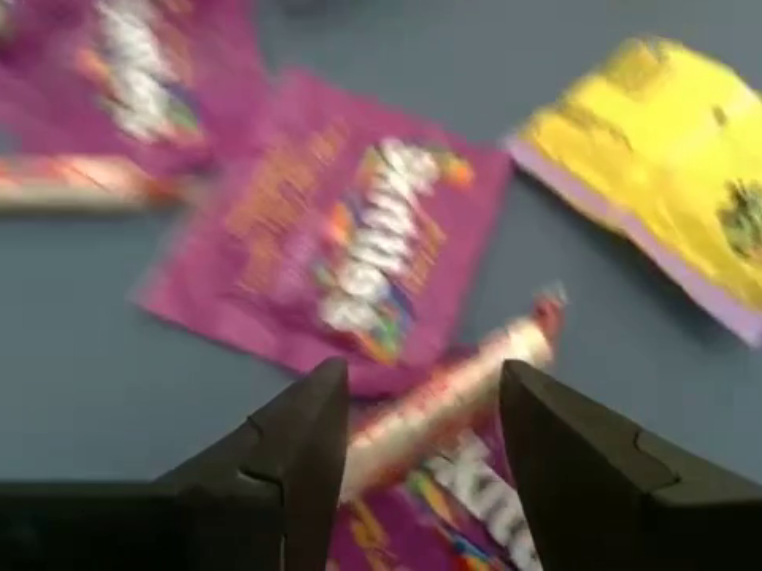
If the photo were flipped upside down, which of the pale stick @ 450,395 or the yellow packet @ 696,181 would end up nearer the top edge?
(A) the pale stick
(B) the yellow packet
A

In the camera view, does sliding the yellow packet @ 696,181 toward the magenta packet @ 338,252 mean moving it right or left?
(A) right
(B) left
B

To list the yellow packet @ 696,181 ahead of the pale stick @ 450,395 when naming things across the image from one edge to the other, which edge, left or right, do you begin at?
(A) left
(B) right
B

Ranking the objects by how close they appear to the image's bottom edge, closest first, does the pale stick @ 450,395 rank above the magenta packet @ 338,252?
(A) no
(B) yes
B

